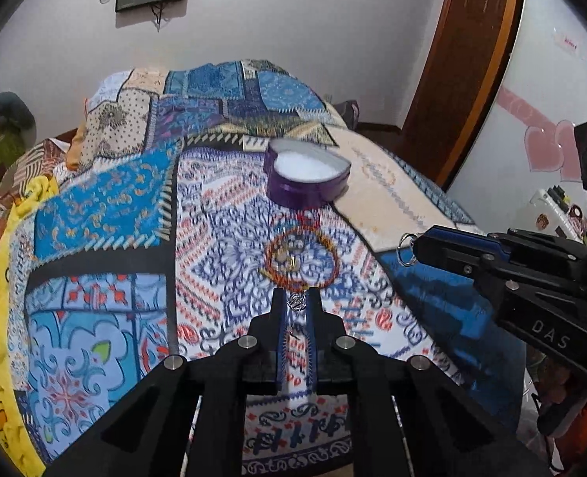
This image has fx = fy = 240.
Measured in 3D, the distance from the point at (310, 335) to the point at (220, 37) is one thousand five hundred forty-five millimetres.
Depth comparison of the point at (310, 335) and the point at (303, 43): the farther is the point at (303, 43).
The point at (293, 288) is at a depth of one hundred sixty-nine millimetres.
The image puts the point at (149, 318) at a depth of one hundred thirty-nine millimetres.
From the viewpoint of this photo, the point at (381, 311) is one hundred fifty-nine millimetres away.
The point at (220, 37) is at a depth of nine hundred seventy-nine millimetres.
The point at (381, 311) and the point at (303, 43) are one thousand six hundred fifty-one millimetres apart.
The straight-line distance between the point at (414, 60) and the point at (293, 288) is two thousand two hundred seventy-seven millimetres.
